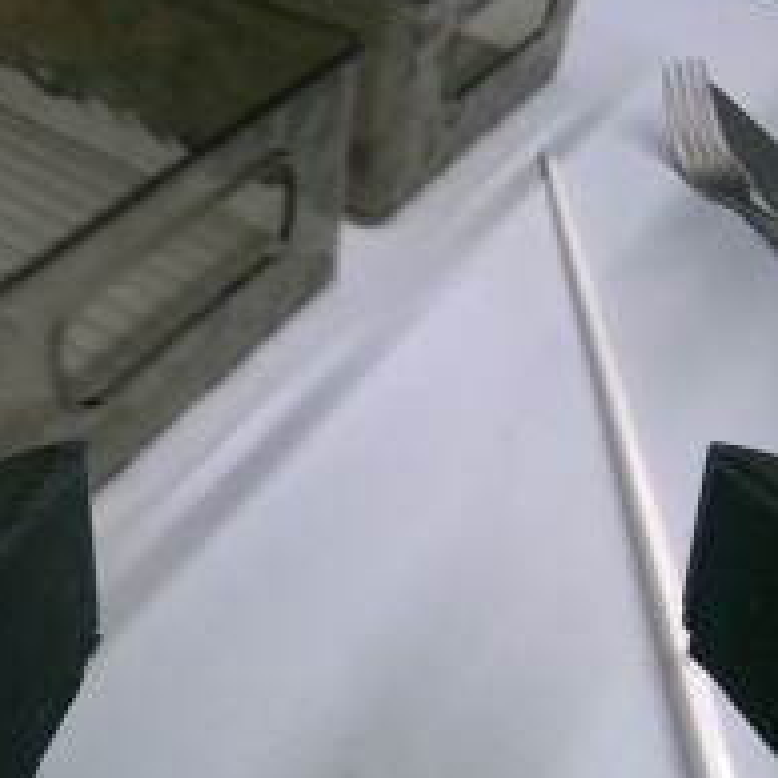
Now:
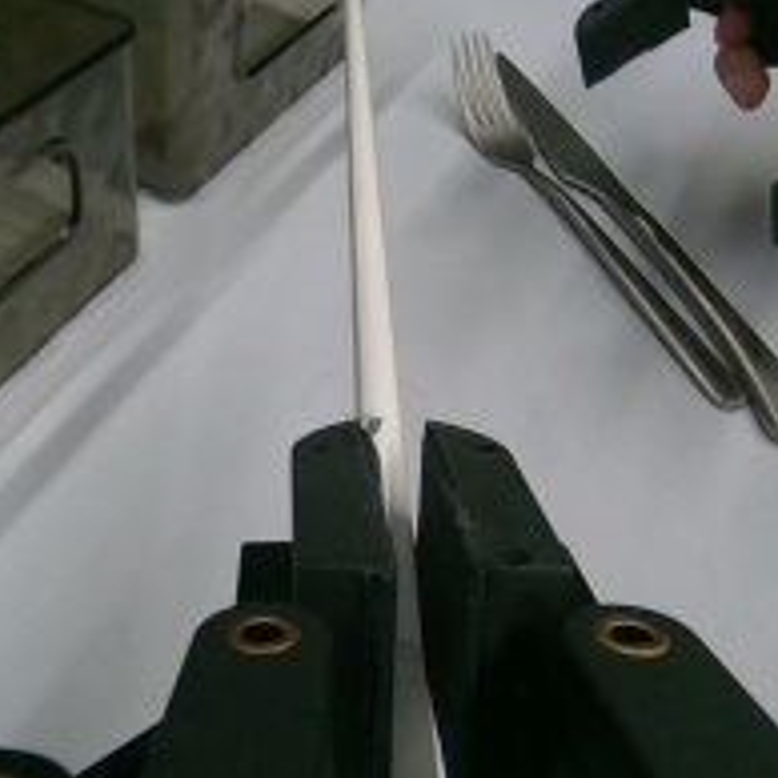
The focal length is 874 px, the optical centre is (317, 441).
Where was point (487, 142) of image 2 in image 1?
[698, 174]
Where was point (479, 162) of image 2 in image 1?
[690, 195]
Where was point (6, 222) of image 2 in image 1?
[204, 239]
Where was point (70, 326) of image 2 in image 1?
[265, 346]
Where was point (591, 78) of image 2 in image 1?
out of view
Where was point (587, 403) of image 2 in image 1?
out of view
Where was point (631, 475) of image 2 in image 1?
out of view
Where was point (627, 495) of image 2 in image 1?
out of view
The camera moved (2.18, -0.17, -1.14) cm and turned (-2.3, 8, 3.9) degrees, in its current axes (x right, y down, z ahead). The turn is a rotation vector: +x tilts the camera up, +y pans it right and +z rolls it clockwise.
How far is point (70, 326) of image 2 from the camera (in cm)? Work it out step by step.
Match in image 1: (265, 346)
Lens distortion: small
Without the rotation = (265, 346) rotated by (2.3, -8, -3.9) degrees = (132, 316)
Disparity in x = 132 - 70 = 62 px
Pixels from centre = 132 - 317 = -185 px
Depth = (focal length · move right - pixels from centre · move ahead) / disparity = (874 · 2.18 - (-185) · (-1.14)) / 62 = (1905.32 - 210.9) / 62 = 1694.42 / 62 = 27.3 cm
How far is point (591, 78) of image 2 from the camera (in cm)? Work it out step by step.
Match in image 1: out of view, so can't triangulate
Estimated depth ≈ 28.9 cm
